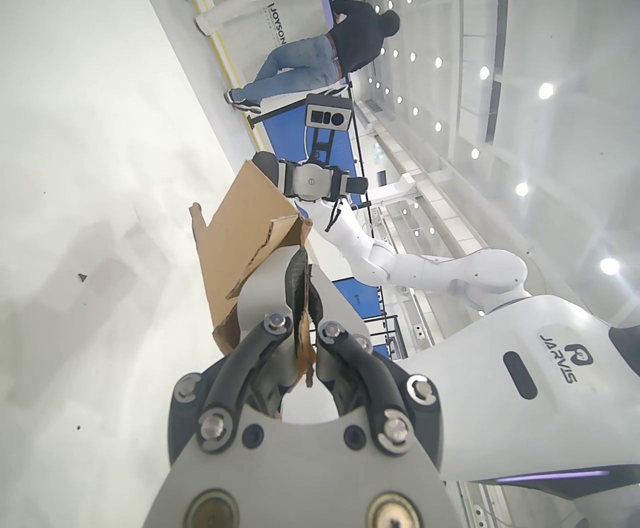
Which is further off, the point at (561, 166) or the point at (387, 53)?
The point at (387, 53).
From the camera, how far is the point at (279, 37) (meters)?
2.186 metres.
is the point at (346, 316) behind the point at (118, 282) depth-wise
No.
Is the point at (326, 412) more distant from the camera than 0.7 metres?
No.
What distance is the point at (178, 323) from the camera at (meters)?
0.316 metres.
